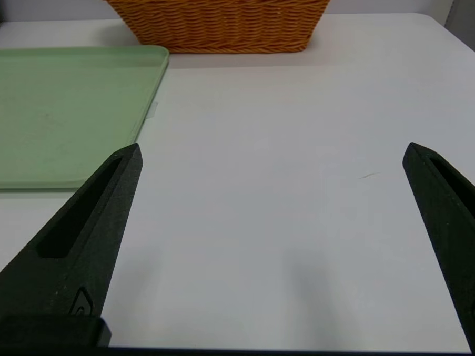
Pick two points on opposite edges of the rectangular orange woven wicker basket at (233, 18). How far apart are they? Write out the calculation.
Actual size ~ 24.5 cm
Edge pixels: (120, 15), (321, 15)
Size in pixels = 321 - 120 = 201 px
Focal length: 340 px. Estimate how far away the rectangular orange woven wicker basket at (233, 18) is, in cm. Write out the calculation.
Distance from the camera = focal length * actual size / size in pixels = 340 * 24.5 / 201 = 41.4 cm
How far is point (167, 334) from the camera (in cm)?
18.4
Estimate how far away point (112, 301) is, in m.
0.199
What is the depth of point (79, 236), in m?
0.079
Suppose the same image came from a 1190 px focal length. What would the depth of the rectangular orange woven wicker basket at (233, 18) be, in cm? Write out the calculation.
Distance from the camera = focal length * actual size / size in pixels = 1190 * 24.5 / 201 = 145.0 cm
